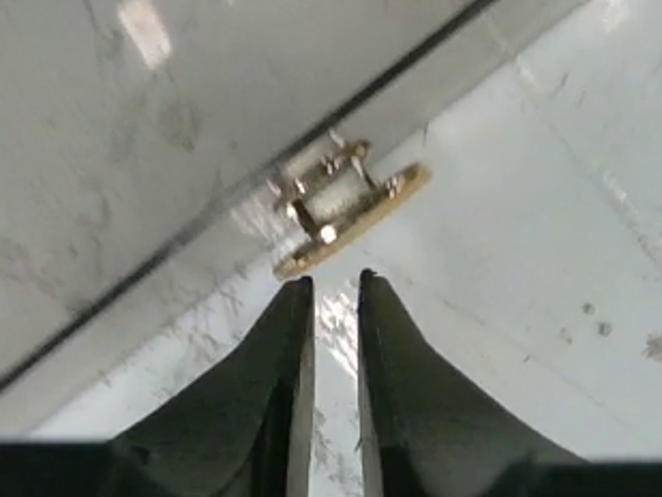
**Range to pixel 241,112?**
22.6 cm or so.

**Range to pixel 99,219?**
23.8 cm or so.

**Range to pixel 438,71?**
21.3 cm or so.

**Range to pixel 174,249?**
23.4 cm or so.

